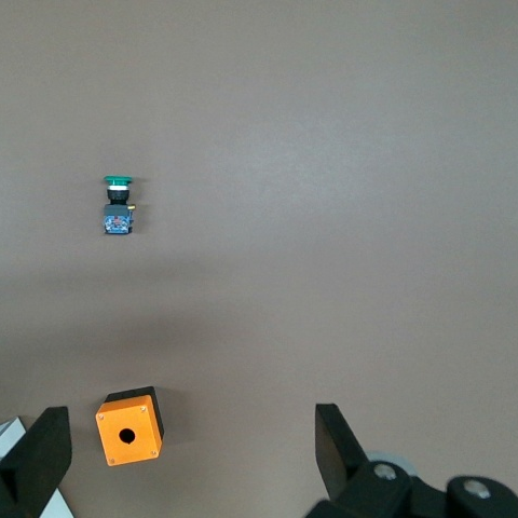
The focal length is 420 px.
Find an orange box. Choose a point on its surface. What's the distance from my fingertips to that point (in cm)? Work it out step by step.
Where the fingertips would meet: at (193, 412), depth ≈ 16.4 cm
Orange box: at (130, 425), depth ≈ 56.5 cm
Forward = object depth - fingertip depth = 56.5 - 16.4 = 40.1 cm
Right of the fingertips ≈ -11.2 cm
Down from the fingertips ≈ 16.5 cm
Distance = √(forward² + right² + down²) = √(40.1² + (-11.2)² + 16.5²) = 44.8 cm
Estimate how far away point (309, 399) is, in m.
0.626
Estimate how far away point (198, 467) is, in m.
0.642
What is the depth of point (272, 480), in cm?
64.4
